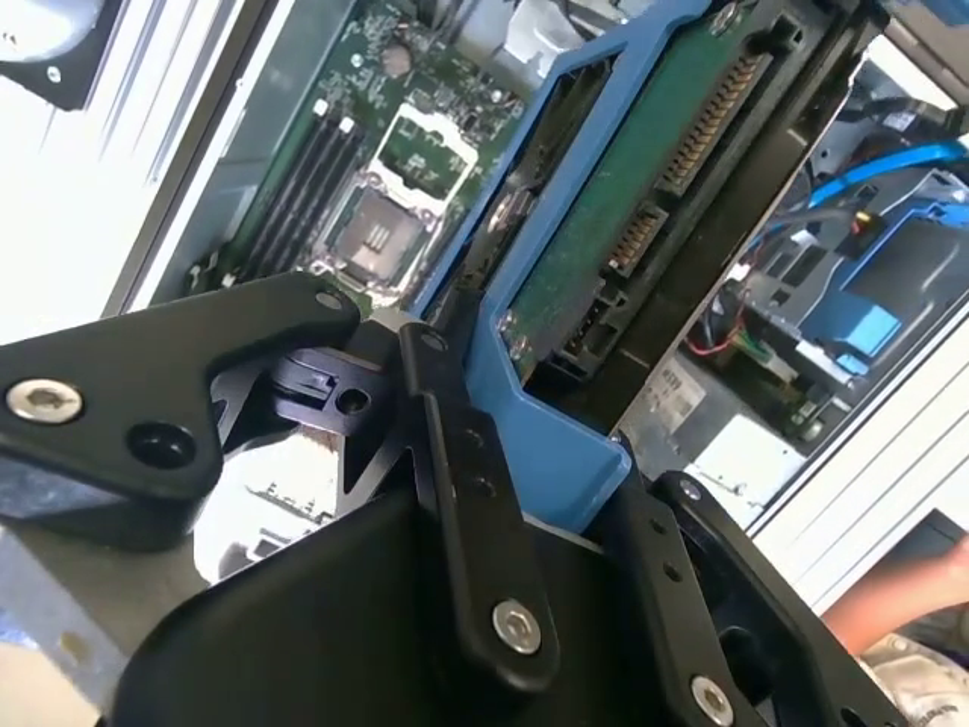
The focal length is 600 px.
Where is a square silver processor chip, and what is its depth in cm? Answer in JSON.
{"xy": [382, 230], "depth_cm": 47.1}
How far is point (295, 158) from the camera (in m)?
0.45
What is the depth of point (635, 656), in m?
0.08
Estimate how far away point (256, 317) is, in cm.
9.6
